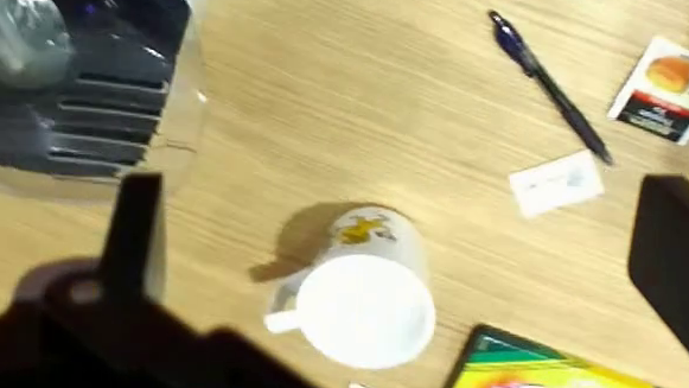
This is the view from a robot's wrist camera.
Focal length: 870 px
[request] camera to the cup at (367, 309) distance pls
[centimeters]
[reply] Somewhere near 64.4 cm.
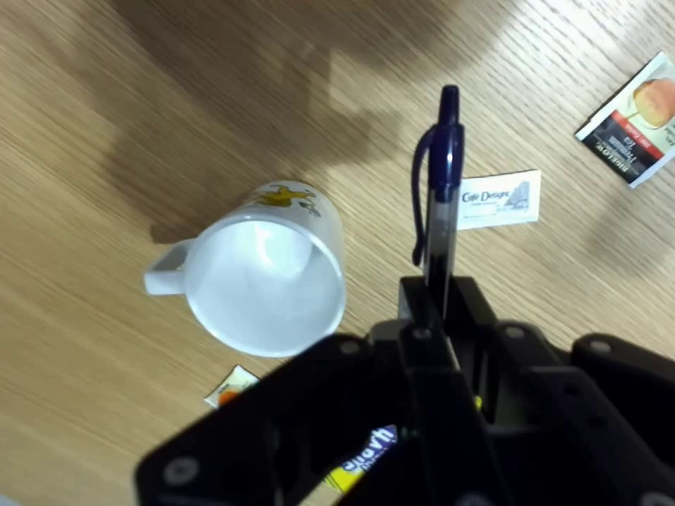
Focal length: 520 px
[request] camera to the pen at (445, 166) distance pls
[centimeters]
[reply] Somewhere near 15.8 cm.
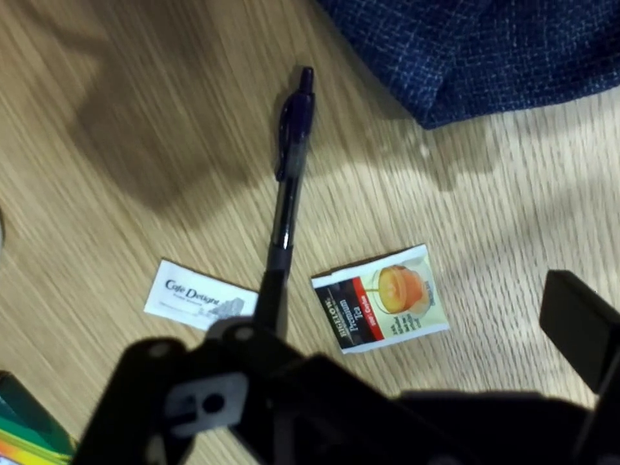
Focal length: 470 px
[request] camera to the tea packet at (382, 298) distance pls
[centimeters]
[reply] Somewhere near 25.9 cm.
